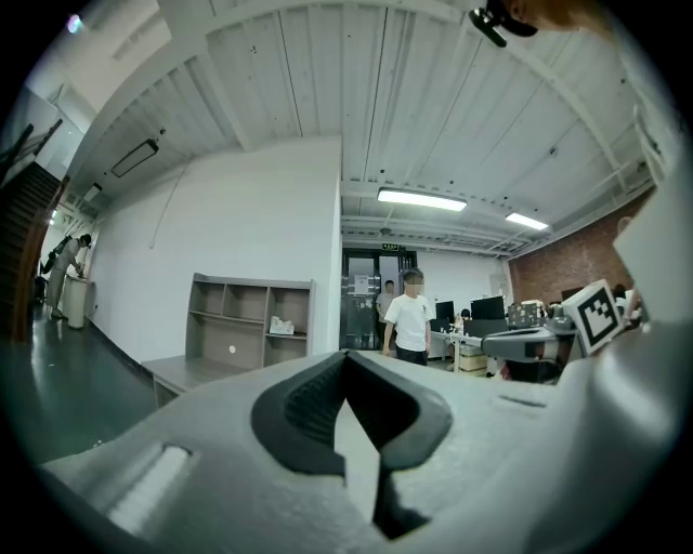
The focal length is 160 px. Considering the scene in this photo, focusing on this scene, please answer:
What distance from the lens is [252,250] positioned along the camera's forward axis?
3.523 feet

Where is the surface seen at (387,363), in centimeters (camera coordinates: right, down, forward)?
(2.3, 5.1, 8.5)

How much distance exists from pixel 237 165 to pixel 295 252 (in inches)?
48.40

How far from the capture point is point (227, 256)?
1056 millimetres

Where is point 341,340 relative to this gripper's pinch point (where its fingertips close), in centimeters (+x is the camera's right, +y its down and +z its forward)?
(-12.7, 142.6, 342.5)

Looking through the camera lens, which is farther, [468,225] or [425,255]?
[425,255]

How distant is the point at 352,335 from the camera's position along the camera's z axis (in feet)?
11.744

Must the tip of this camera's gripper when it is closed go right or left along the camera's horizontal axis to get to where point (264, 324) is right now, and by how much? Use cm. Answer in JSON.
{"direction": "left", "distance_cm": 46.8}

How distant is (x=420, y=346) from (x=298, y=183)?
1883 mm

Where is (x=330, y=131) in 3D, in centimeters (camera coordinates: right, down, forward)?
(-16.6, -148.4, 136.5)

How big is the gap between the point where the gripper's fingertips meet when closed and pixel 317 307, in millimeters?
922

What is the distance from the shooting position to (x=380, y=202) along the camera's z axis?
100.09 inches

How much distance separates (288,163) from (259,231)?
0.716 m

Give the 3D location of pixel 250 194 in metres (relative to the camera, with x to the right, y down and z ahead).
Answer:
(-0.816, -0.687, 1.191)

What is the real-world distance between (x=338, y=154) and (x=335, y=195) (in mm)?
520

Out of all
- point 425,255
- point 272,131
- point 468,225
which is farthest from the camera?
point 425,255

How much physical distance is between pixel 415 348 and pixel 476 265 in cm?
397.9

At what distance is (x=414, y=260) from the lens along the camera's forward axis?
393.9 centimetres

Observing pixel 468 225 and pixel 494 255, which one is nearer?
pixel 468 225

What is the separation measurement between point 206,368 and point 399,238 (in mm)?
3839

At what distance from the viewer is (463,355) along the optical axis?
2148 mm

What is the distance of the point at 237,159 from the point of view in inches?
51.21

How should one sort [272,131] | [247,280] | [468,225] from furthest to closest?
[468,225]
[272,131]
[247,280]

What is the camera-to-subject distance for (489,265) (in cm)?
392.5

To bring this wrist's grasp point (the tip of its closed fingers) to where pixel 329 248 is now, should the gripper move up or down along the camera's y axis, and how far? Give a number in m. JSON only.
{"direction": "up", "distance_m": 0.234}

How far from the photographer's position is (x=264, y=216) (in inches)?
44.85
